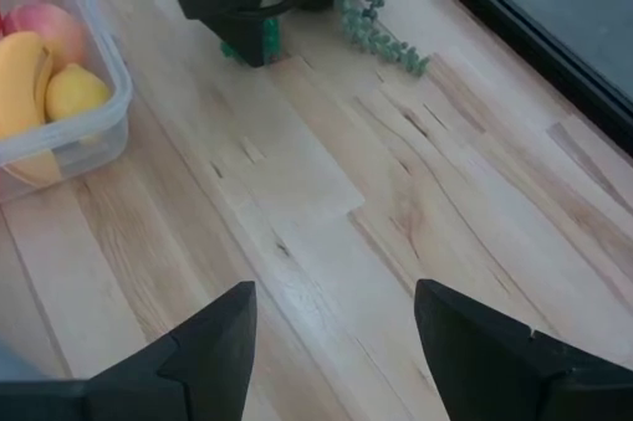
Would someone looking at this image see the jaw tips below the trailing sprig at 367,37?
yes
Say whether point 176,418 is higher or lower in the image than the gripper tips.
lower
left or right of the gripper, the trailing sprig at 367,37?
right
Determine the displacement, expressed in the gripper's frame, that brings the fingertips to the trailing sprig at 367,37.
right by 50 mm / up by 87 mm / forward by 298 mm
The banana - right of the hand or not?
no
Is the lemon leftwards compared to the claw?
yes
